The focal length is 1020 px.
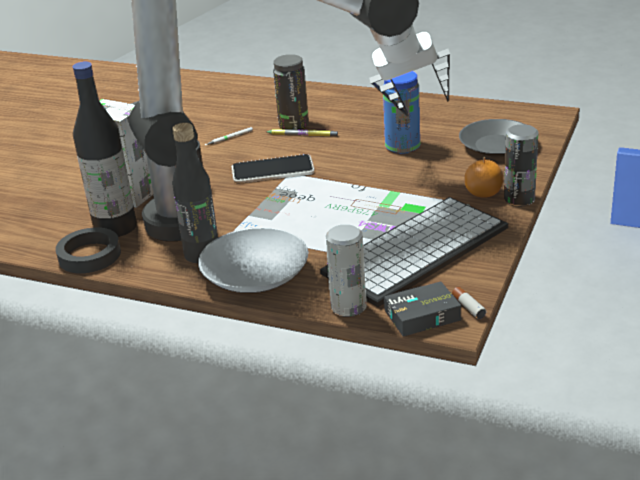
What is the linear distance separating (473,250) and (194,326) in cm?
154.8

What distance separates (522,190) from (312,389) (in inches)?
47.34

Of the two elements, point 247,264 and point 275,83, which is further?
point 275,83

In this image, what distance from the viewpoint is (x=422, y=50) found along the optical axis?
5.630 feet

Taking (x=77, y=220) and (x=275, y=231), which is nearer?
(x=275, y=231)

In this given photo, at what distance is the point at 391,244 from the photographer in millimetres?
1646

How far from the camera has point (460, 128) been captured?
6.603 feet

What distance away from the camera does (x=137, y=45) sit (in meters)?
1.583

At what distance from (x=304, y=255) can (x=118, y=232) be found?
0.351m

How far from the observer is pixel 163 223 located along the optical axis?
171.3 centimetres

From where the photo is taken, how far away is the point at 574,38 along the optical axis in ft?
15.490

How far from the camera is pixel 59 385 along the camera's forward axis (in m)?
2.851

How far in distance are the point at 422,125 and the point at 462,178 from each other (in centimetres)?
23.1

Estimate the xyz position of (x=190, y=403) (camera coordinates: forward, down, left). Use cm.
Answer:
(274.8, 44.0, 34.8)

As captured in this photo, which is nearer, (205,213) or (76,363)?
(205,213)

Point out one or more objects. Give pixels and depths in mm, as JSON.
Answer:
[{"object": "battery", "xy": [469, 303], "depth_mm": 1494}, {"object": "pen", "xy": [303, 133], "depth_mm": 2027}]

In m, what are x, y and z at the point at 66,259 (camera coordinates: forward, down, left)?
(1.659, 0.032, 0.411)

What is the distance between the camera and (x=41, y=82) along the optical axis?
92.94 inches
